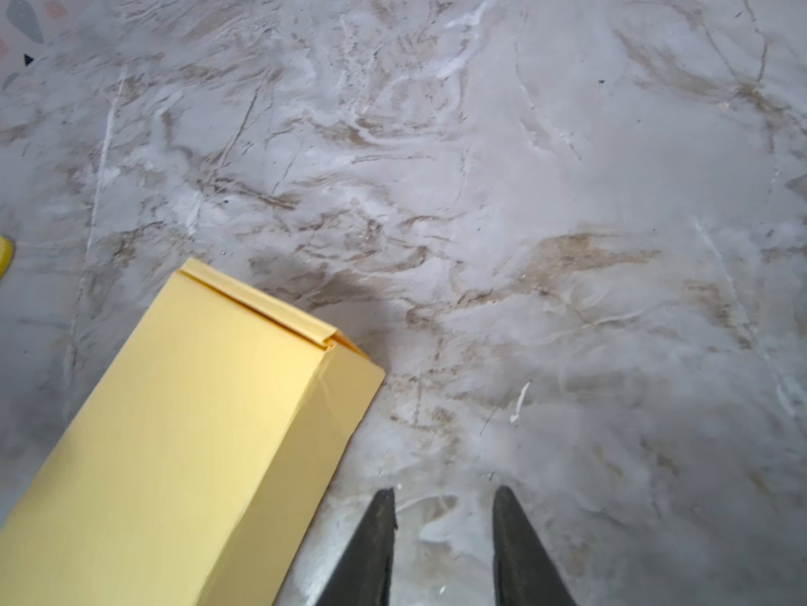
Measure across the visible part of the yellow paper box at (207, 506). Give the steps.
True size ≈ 11.4 cm
Edges: (63, 435), (296, 550)
Size in pixels = sqrt((296 - 63)^2 + (550 - 435)^2) = 260 px
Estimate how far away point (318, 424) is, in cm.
15.5
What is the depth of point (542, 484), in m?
0.153
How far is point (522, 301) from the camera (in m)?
0.183
